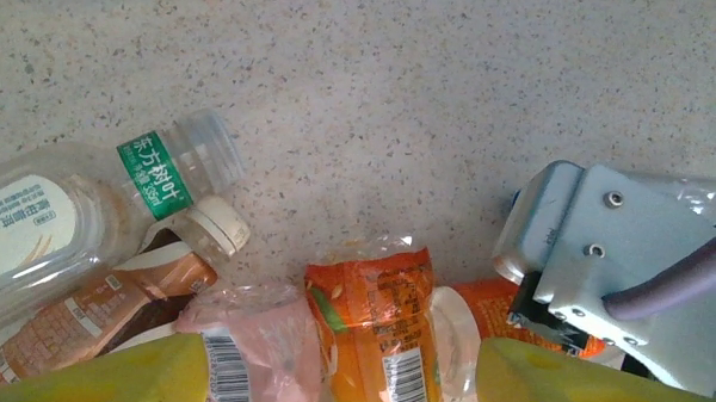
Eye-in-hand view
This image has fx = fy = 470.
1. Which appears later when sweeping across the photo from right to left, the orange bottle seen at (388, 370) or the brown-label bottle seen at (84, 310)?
the brown-label bottle
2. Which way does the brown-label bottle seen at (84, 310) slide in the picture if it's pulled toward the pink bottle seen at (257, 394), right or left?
right
